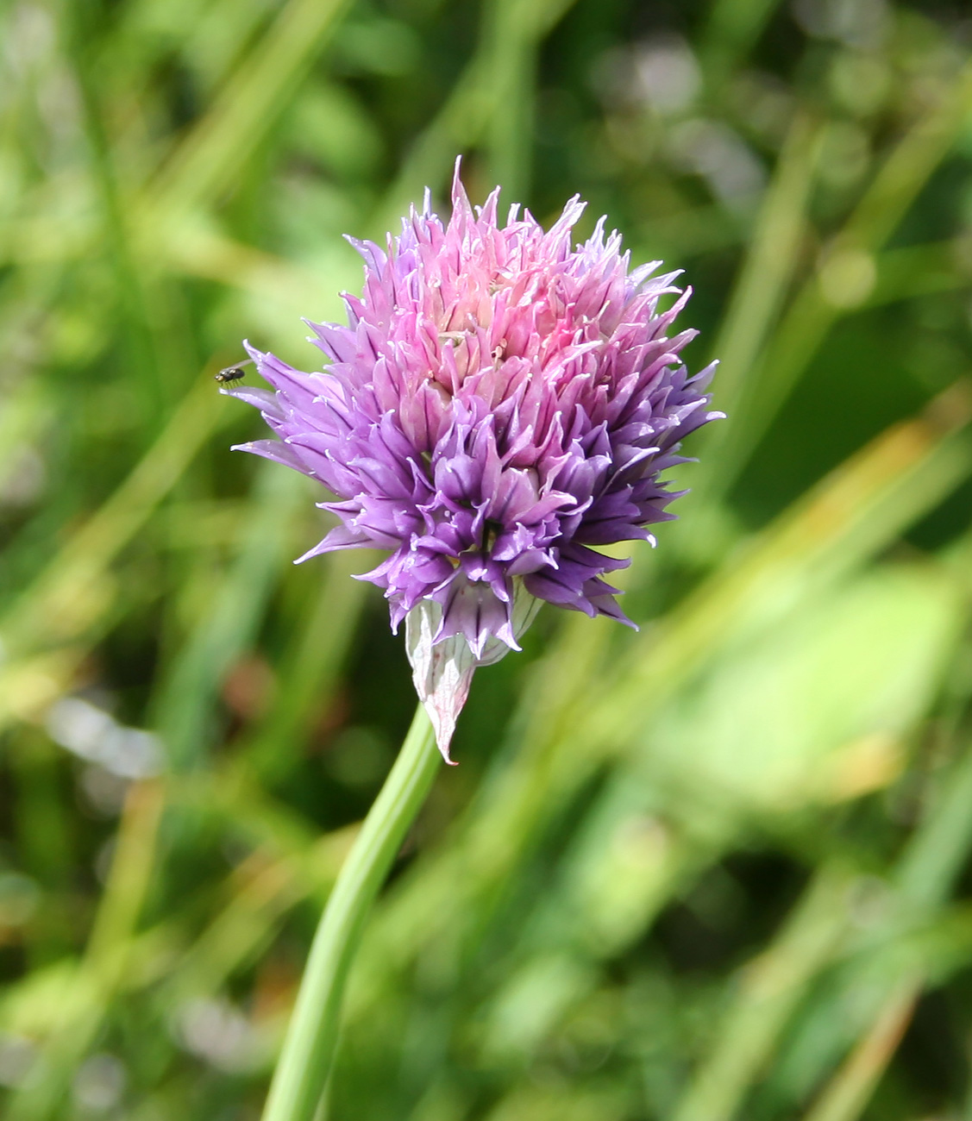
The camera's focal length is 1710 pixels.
1. how wide would u say the purple floret seen at <492, 414> is
In centimetres, please. Number only.
3.0
